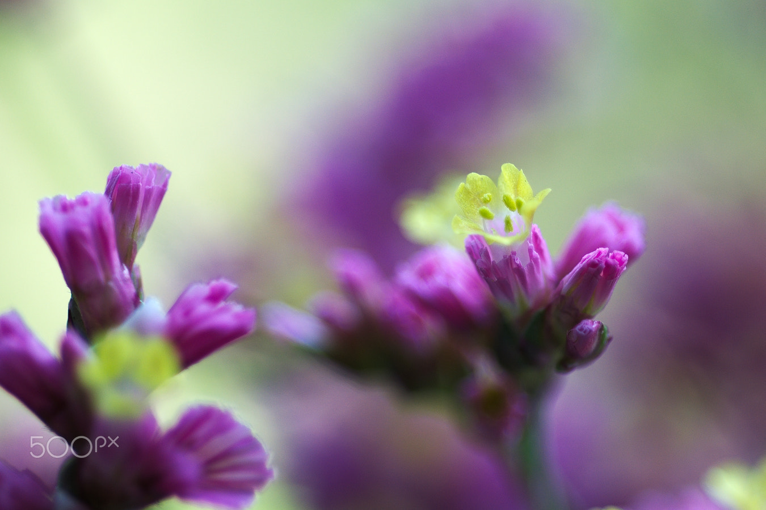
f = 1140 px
Query: What distance separates the tubular pink floret @ (89,258) from the camera (inches)? Use a full sentence.
Result: Looking through the camera, the tubular pink floret @ (89,258) is about 3.0 inches away.
Query: how far away is the yellow flower @ (127,372) from the flower cluster @ (476,305)
(Unit: inches) Use a full sentence.
Result: The flower cluster @ (476,305) and the yellow flower @ (127,372) are 1.2 inches apart.
Query: Give the depth of the yellow flower @ (127,372) relative to the camera. (Unit: inches) Use a full sentence.
Result: The estimated depth of the yellow flower @ (127,372) from the camera is 2.9 inches.
Query: I want to know how far the flower cluster @ (476,305) is from the camera. (Unit: inches) Use a full sentence.
Result: From where the picture was taken, the flower cluster @ (476,305) is about 3.6 inches away.
Query: Could you tell me how far apart the tubular pink floret @ (89,258) and point (367,327) really are (inches)? Use a full sentence.
Result: The distance of the tubular pink floret @ (89,258) from point (367,327) is about 1.3 inches.
Query: What distance is point (529,415) from the camera at (inches)? Use a full sentence.
Result: Point (529,415) has a depth from the camera of 3.9 inches.
